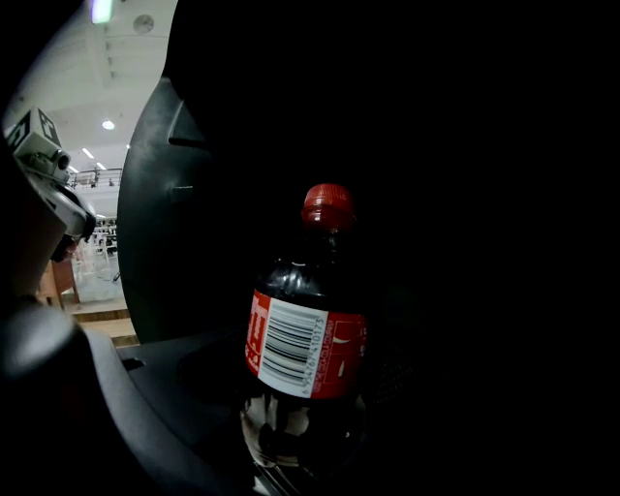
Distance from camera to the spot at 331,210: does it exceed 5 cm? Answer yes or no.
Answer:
Yes
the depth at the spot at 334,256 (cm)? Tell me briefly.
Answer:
Approximately 7.4 cm.
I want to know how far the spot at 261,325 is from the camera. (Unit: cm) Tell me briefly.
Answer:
About 6.3 cm.
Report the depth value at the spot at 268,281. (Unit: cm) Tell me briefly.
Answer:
It's 7.1 cm away.
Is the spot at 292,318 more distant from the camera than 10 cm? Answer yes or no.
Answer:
No
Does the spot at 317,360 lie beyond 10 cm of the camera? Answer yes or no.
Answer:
No
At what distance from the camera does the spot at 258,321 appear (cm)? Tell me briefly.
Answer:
Close to 6.5 cm.
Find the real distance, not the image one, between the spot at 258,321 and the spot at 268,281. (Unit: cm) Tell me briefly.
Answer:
Roughly 2.0 cm.
